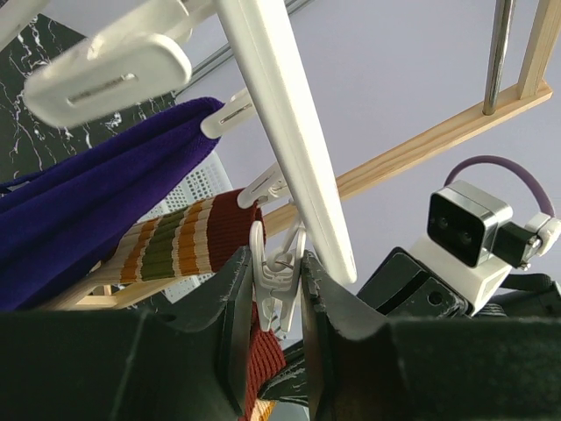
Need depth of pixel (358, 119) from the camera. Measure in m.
0.870 m

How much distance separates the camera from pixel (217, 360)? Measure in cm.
5.8 cm

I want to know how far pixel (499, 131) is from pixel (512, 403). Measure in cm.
86.2 cm

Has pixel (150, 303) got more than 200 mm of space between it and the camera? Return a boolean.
true

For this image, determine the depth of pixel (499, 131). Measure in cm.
73.5 cm

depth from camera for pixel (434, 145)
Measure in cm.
32.7 cm

